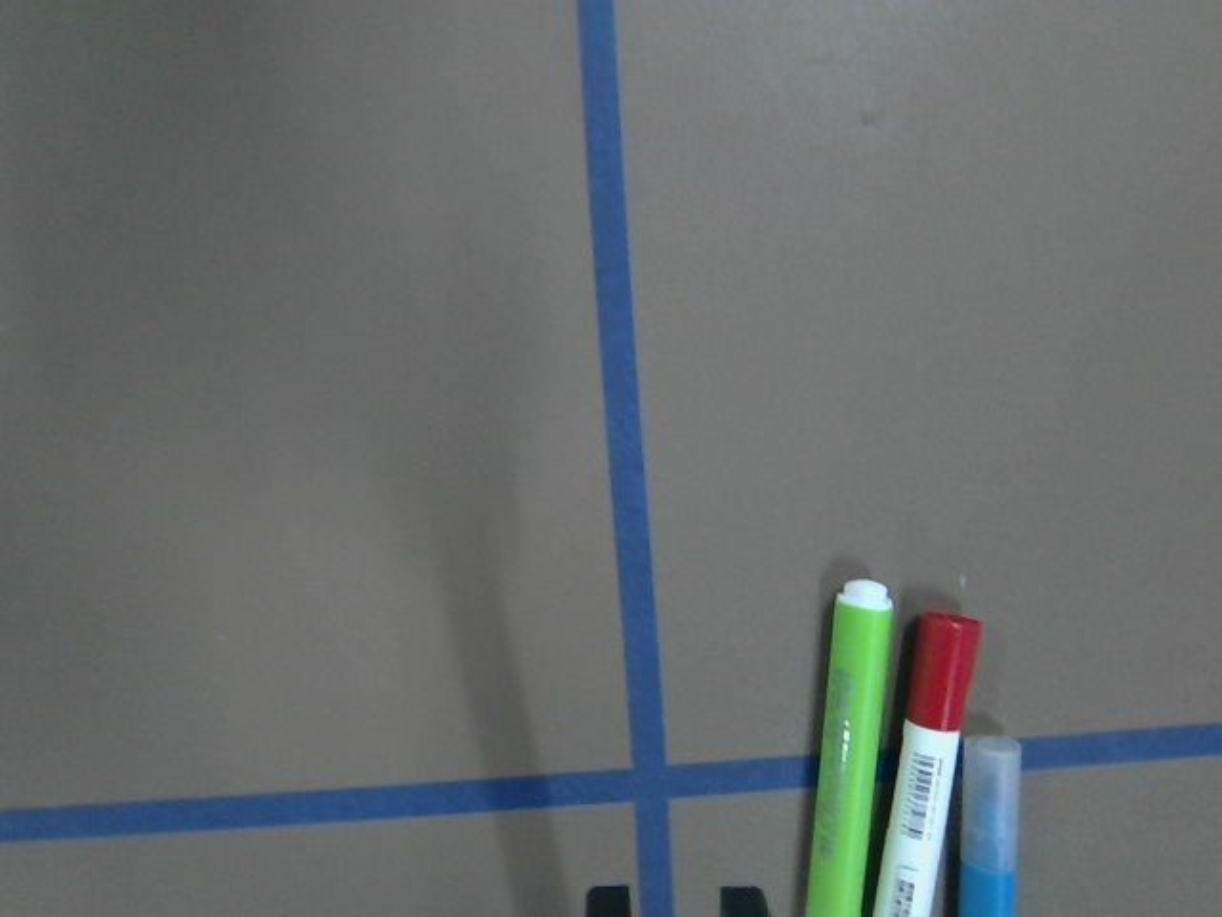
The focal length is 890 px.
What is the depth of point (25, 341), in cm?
24.5
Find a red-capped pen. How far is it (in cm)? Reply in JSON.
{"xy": [930, 755], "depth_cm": 24.7}
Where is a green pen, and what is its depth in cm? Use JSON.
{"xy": [841, 767], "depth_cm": 24.9}
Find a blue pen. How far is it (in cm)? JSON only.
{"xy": [988, 824], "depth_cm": 25.1}
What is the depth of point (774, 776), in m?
0.260
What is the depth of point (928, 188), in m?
0.250
